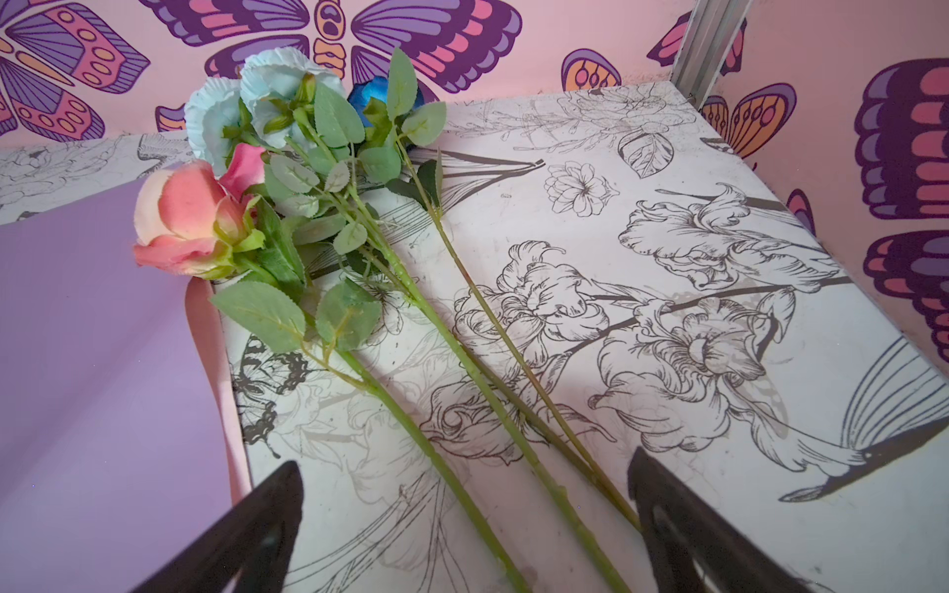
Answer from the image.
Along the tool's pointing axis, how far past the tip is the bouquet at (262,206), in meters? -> Still 0.156 m.
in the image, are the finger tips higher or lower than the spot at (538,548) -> The finger tips are higher in the image.
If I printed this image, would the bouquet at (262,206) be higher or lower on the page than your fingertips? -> In the image, the bouquet at (262,206) appears higher than the fingertips.
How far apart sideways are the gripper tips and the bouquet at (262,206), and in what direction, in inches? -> My estimate is 5.1 in left.
